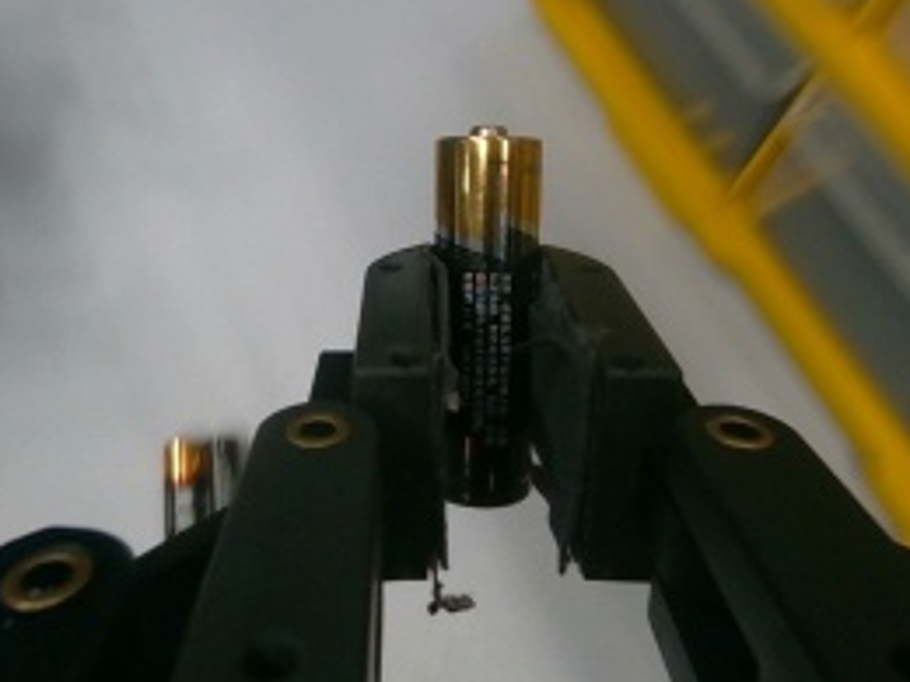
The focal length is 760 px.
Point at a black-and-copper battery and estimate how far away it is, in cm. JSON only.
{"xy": [488, 162], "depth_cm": 8.9}
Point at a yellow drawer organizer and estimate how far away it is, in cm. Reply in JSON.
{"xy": [848, 22], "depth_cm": 19.7}
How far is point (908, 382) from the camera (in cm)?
23.5
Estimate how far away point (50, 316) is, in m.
0.308
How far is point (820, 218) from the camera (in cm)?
24.0
